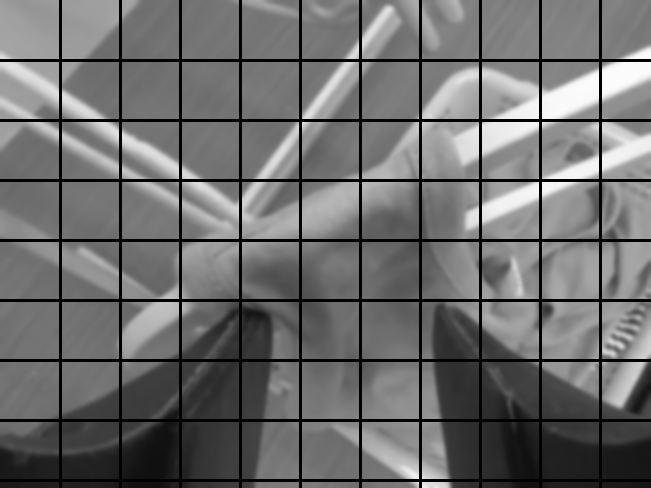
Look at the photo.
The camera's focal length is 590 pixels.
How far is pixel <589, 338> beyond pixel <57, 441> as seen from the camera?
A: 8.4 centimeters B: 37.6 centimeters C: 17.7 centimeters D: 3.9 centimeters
B
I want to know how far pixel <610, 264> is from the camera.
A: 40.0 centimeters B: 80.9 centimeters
A
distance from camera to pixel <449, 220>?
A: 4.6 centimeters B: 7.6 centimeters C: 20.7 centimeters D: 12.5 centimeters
D
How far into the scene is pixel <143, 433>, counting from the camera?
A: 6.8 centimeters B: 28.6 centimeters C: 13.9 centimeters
A
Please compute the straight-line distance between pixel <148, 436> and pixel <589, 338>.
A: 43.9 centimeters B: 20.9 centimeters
A
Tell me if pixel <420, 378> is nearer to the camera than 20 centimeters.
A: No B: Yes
A
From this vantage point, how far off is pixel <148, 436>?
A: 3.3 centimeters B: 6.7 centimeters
B
